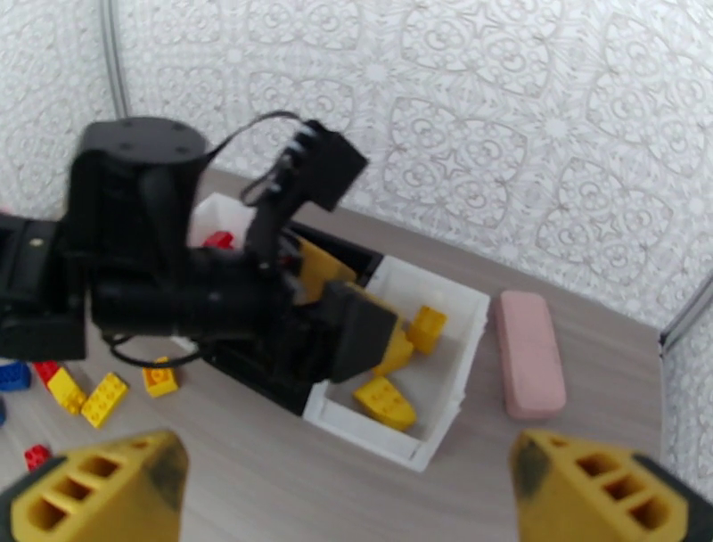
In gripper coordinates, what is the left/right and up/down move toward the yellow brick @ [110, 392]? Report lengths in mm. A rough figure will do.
left by 270, then down by 180
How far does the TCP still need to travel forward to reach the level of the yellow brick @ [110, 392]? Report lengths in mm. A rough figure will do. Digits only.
174
